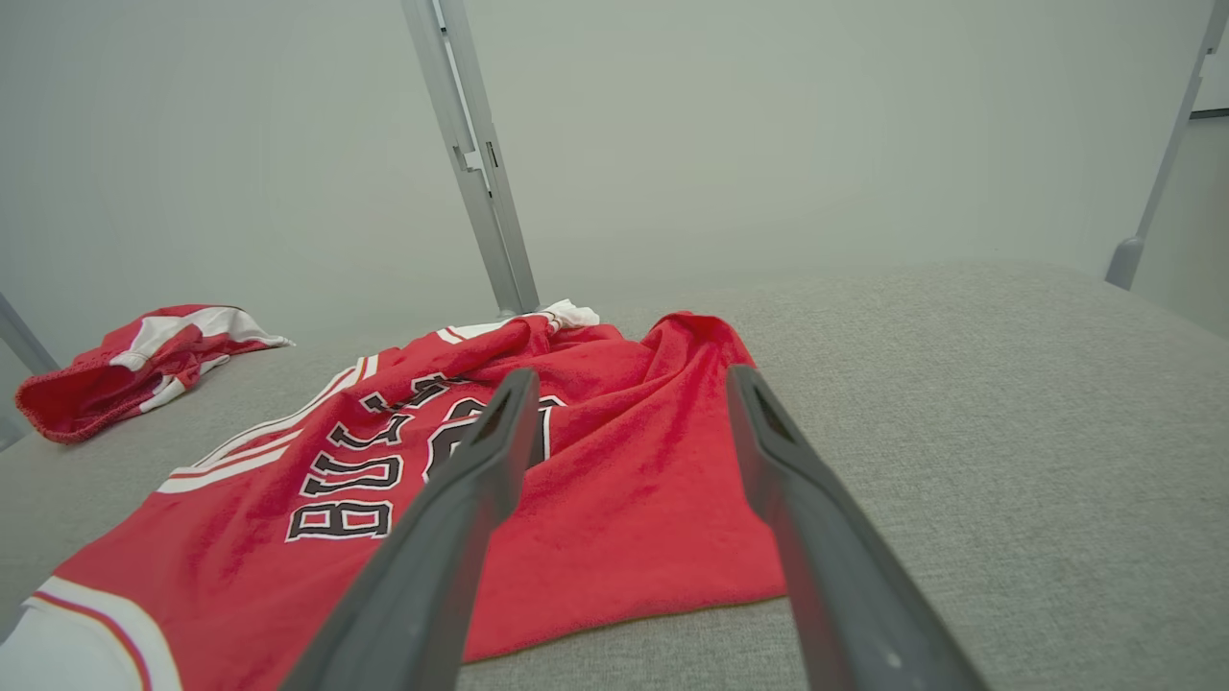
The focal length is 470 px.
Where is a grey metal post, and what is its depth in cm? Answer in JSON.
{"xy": [442, 35], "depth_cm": 61.5}
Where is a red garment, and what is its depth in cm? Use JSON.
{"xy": [126, 377], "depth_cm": 40.3}
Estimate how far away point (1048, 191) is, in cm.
66.1
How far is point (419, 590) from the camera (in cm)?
6.1
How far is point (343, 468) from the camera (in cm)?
28.7
